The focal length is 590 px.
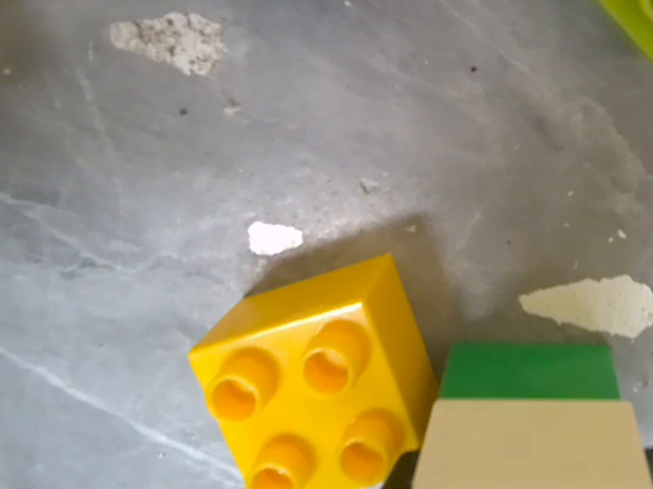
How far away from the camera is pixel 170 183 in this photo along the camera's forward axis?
0.127m

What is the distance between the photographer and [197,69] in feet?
0.384

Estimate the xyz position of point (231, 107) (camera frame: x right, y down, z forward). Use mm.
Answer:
(-16, -24, 117)

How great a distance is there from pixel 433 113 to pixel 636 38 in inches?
1.65

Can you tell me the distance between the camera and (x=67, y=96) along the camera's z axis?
0.415 feet

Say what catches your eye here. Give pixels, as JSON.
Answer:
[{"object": "dark green brick", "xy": [528, 373]}, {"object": "white brick", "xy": [532, 443]}]

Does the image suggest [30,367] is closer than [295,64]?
No

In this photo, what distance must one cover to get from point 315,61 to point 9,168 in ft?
0.204

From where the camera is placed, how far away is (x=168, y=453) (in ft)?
0.486

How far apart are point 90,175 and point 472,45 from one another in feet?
0.250

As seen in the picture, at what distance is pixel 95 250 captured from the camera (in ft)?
0.446

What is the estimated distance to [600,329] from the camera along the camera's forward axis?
10.9 cm

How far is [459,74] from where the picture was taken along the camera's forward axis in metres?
0.102

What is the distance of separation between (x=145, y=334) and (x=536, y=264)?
80 mm

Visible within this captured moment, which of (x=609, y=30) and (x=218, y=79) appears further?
(x=218, y=79)

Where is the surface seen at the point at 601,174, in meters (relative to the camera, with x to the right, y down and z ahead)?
(0.050, -0.011, 0.099)

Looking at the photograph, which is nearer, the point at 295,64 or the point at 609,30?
the point at 609,30

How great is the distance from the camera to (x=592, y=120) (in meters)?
0.097
